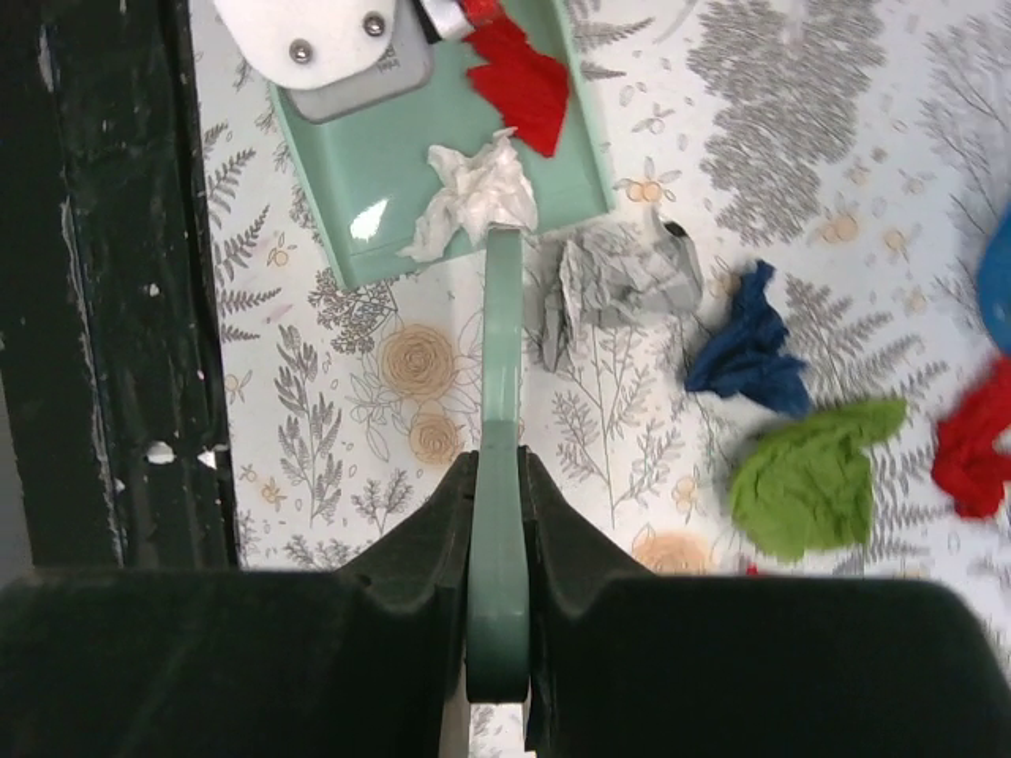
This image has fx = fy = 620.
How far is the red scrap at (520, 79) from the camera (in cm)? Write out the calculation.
Real size ≈ 3.4 cm
Edge pixels: (495, 108), (544, 54)
Size in the image = √((544 - 495)² + (108 - 54)²) = 73 px
Distance from the camera = focal length × real size / size in the image = 620 × 3.4 / 73 = 28.9 cm
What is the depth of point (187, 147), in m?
0.33
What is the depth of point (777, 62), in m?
0.29
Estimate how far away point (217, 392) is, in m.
0.34
